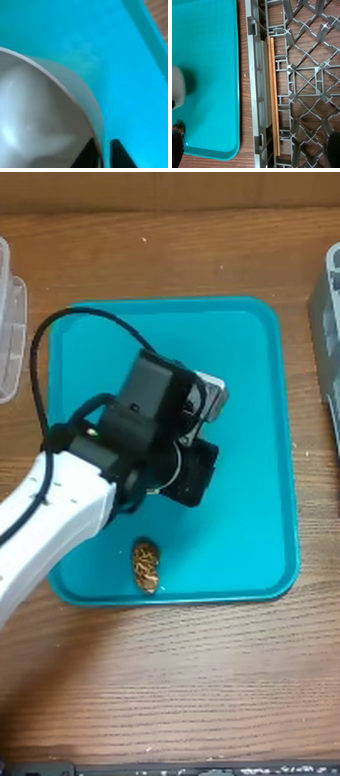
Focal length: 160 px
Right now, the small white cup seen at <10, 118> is 8.0 cm from the gripper tips.
